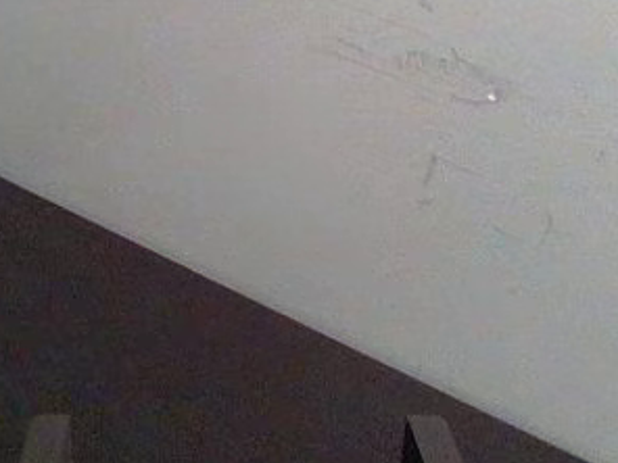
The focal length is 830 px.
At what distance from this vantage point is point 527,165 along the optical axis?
1.338ft

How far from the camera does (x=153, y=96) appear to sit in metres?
0.42

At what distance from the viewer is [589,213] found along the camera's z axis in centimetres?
41.3

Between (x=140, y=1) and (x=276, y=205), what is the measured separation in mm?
127

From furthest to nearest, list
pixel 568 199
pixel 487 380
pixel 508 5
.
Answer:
pixel 487 380
pixel 568 199
pixel 508 5

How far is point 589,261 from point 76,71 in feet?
0.91

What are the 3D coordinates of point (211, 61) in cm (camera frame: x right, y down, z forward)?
(-4.9, -8.6, 41.0)

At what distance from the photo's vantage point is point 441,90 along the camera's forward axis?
0.40 metres

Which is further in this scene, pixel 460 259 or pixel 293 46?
pixel 460 259

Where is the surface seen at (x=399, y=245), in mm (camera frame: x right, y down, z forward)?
(46, 6, 435)

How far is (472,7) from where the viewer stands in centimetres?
38.1

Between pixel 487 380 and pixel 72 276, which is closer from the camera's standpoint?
pixel 72 276

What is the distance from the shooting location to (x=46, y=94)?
1.410ft

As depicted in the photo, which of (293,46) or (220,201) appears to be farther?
(220,201)

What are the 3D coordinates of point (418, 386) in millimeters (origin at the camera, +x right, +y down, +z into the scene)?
(55, 79, 439)

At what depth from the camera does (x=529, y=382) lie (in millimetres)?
455

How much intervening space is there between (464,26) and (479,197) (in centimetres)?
8.5

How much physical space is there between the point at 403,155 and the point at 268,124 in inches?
2.73

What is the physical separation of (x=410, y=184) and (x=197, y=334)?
129mm

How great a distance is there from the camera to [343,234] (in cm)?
43.6

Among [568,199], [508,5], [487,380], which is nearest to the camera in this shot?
[508,5]

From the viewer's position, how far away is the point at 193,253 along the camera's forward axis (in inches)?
17.83

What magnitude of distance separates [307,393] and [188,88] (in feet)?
0.54
